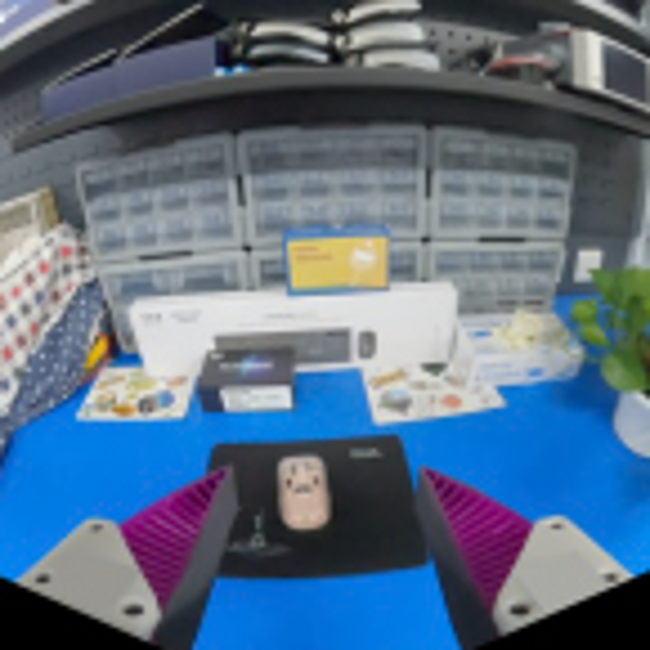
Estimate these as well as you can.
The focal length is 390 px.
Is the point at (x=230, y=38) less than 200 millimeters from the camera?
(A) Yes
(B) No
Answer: B
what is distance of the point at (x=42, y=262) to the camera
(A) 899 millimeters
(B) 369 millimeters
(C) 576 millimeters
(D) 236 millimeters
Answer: C
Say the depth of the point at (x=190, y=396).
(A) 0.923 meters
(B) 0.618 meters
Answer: B
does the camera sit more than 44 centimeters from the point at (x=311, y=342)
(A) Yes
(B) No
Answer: A
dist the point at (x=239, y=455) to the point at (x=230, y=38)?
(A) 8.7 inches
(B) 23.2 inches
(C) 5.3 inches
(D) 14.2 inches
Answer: B
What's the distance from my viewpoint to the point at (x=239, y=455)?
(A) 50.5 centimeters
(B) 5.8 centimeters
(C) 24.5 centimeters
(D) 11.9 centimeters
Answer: A
